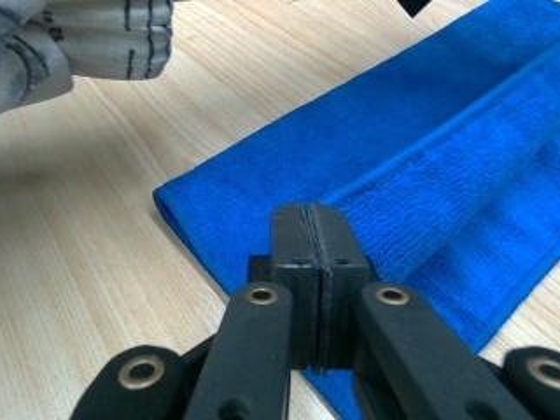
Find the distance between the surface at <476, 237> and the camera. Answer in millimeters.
174mm
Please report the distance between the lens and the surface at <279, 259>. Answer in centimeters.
8.1cm
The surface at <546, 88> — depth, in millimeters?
194mm
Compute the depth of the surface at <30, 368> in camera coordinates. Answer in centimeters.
14.4cm
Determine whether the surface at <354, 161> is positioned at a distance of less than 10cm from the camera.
no
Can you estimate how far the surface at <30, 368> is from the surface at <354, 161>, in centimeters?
17.2cm
